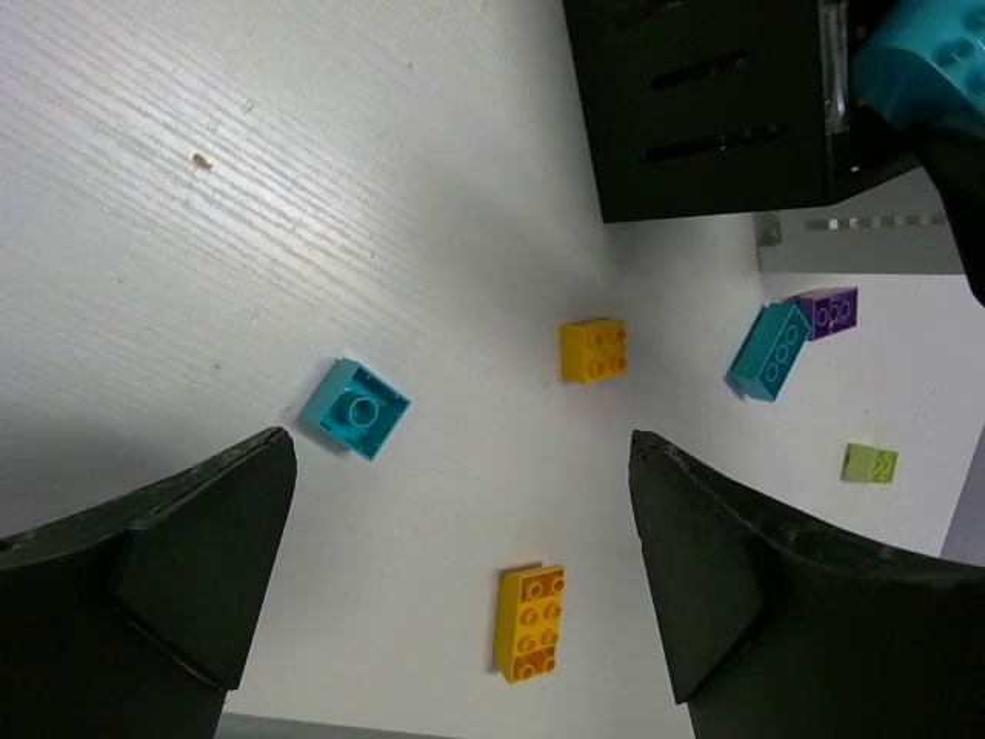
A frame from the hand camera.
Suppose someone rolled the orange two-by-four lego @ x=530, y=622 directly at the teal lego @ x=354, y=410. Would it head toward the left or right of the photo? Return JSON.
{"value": "left"}
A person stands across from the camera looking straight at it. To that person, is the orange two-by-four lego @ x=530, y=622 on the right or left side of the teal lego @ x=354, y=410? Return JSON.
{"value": "left"}
